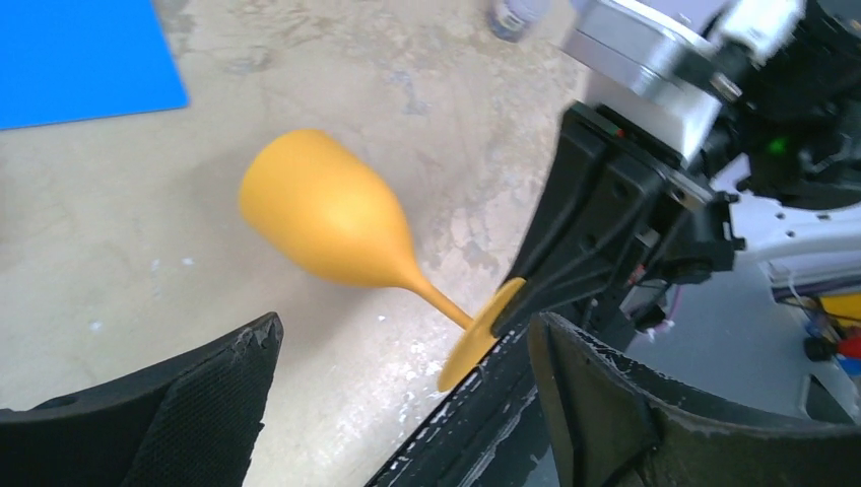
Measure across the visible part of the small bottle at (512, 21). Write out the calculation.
True span ≈ 6.1 cm
Opposite edges: (488, 21), (538, 21)
Apparent span = 538 − 488 = 50 px
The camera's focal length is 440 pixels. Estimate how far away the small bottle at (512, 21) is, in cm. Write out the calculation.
Depth = focal length × true span / apparent span = 440 × 6.1 / 50 = 53.7 cm
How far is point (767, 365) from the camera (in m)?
0.649
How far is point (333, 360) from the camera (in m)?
0.371
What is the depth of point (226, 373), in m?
0.109
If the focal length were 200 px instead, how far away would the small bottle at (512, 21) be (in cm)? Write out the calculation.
Depth = focal length × true span / apparent span = 200 × 6.1 / 50 = 24.4 cm
